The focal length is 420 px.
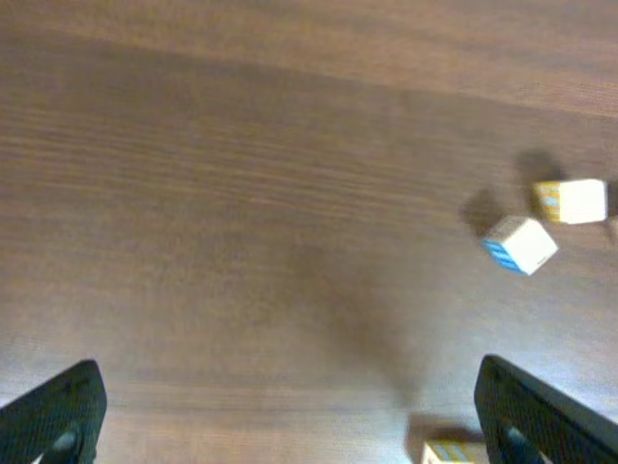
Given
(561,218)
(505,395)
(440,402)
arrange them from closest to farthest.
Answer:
1. (505,395)
2. (561,218)
3. (440,402)

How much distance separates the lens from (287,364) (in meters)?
0.326

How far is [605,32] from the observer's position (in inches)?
13.62

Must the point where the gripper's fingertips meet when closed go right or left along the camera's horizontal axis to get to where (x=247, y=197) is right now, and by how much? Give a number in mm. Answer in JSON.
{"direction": "left", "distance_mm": 42}

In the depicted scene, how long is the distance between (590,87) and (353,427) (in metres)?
0.337

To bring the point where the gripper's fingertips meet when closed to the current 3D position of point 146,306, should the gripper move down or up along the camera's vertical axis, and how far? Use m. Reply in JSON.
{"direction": "down", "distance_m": 0.021}

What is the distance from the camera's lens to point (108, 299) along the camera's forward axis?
0.996ft

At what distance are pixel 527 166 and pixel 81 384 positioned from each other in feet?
1.160

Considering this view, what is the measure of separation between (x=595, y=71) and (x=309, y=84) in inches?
9.29

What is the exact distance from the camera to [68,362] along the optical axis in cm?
30.2

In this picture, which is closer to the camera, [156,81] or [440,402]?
[156,81]

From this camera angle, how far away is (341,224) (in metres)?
0.325

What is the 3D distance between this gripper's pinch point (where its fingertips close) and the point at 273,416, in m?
0.259

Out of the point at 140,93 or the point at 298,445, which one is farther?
the point at 298,445

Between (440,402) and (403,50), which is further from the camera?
(440,402)

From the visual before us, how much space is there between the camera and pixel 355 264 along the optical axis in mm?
329

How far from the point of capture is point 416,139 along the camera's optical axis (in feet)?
1.081

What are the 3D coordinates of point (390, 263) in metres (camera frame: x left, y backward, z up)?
(-0.064, -0.333, -0.025)

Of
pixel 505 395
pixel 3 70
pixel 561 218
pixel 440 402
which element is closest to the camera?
pixel 505 395

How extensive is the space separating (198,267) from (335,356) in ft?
0.418

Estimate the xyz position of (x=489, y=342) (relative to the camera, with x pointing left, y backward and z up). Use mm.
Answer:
(-149, -350, -91)

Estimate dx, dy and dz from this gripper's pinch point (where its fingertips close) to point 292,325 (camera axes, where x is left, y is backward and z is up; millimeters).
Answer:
(8, -230, -39)

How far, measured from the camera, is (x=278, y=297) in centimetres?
32.2

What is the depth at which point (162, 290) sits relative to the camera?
309 mm

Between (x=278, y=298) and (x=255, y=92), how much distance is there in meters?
0.156

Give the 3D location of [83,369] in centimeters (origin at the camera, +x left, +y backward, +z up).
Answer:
(4.7, -8.4, -2.8)

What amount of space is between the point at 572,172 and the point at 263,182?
9.99 inches
